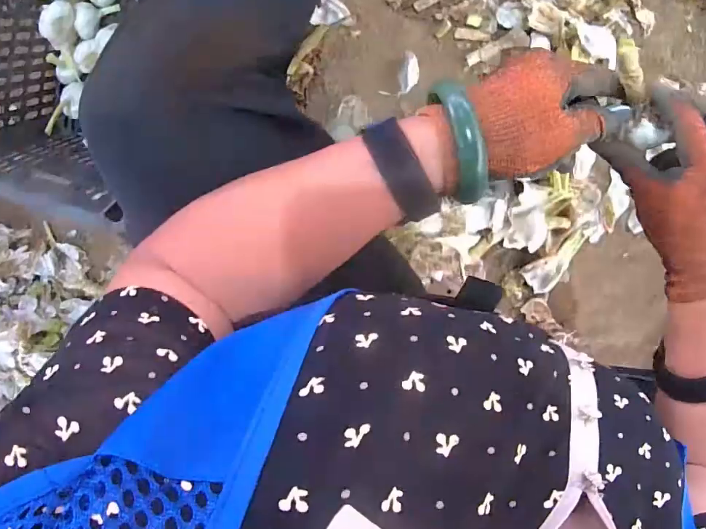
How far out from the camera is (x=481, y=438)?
150 millimetres

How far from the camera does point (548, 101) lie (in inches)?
8.28

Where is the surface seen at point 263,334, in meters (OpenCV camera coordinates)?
(-0.038, 0.030, 0.186)

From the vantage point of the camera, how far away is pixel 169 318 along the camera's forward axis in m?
0.196

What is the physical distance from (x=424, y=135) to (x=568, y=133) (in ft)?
0.263

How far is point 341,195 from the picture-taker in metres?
0.233

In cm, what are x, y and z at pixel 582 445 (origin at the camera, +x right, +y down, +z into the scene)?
(9.5, 8.0, 16.2)

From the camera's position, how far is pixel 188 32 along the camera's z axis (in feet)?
0.835

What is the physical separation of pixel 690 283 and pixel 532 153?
144mm

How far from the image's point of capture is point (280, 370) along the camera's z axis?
0.524ft

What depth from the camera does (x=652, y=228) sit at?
0.796ft

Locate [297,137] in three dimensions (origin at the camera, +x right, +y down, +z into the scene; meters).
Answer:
(-0.038, -0.084, 0.290)

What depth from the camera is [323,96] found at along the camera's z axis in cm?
52.0

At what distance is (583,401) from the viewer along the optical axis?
179 millimetres
